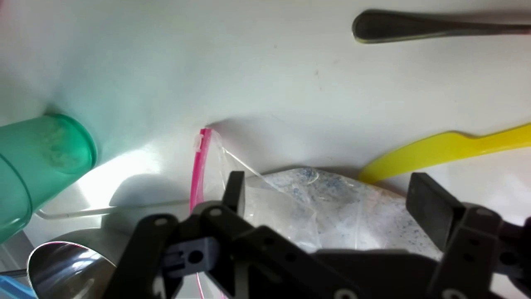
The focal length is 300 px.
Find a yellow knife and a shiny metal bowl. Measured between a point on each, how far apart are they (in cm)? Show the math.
Yellow knife: pixel (439, 156), depth ≈ 22.4 cm
Shiny metal bowl: pixel (71, 270), depth ≈ 30.6 cm
Offset in the image plane ≈ 34.4 cm
Depth offset = 30.6 - 22.4 = 8.2 cm
Straight-line distance = √(offset in the image plane² + depth offset²) = √(34.4² + 8.2²) = 35.4 cm
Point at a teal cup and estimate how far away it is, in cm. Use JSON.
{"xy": [45, 162], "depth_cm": 23.7}
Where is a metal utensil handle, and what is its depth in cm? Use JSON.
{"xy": [415, 26], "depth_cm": 19.2}
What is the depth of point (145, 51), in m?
0.24
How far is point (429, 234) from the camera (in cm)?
13.9
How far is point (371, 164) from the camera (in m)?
0.24
